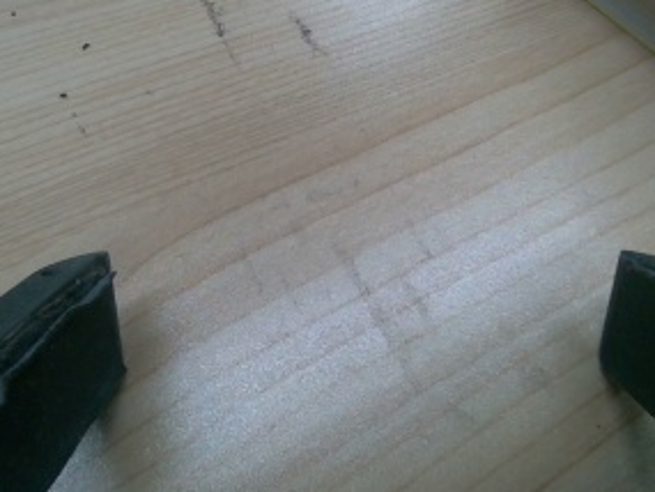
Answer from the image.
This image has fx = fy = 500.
### how far is the surface at x=428, y=437 from the surface at x=189, y=267 in real life
(A) 2.3 inches
(B) 4.6 inches
(A) 2.3 inches

### Looking at this photo, what's the depth of the surface at x=506, y=270?
(A) 4.2 inches
(B) 6.9 inches
(A) 4.2 inches

### Estimate how far from the lens the surface at x=419, y=454 is.
(A) 3.6 inches
(B) 6.9 inches
(C) 13.2 inches
(A) 3.6 inches

### depth from camera for the surface at x=253, y=42
(A) 5.3 inches
(B) 7.7 inches
(A) 5.3 inches

### The surface at x=428, y=437 — depth?
(A) 7.2 inches
(B) 3.6 inches
(B) 3.6 inches

